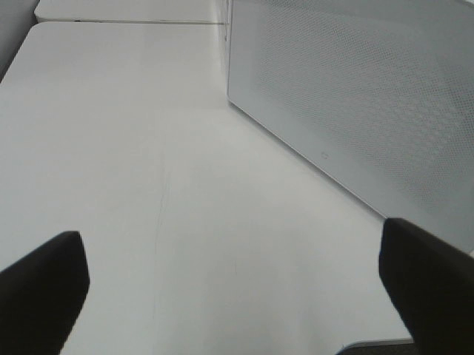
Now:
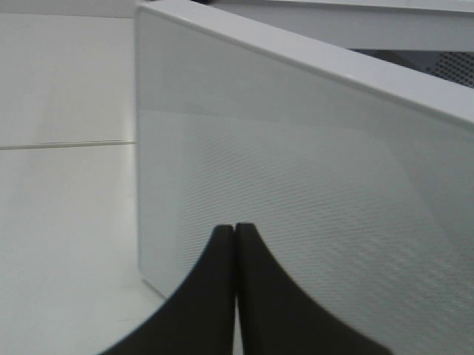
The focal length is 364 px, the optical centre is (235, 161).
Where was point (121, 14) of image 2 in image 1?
out of view
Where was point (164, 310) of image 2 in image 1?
on the gripper
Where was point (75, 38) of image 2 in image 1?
out of view
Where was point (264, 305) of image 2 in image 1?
on the gripper
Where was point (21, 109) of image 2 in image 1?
out of view
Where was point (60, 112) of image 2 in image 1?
out of view
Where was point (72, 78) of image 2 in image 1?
out of view
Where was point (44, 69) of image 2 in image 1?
out of view
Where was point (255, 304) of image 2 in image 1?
on the gripper
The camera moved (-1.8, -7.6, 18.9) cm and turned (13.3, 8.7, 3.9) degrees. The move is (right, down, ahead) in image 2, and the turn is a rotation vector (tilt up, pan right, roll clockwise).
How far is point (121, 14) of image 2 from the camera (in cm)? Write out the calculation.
In image 1: out of view, so can't triangulate
Estimated depth ≈ 72.7 cm
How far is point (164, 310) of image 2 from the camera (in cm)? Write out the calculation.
In image 1: it moves with the camera, so can't triangulate
Estimated depth ≈ 7.3 cm
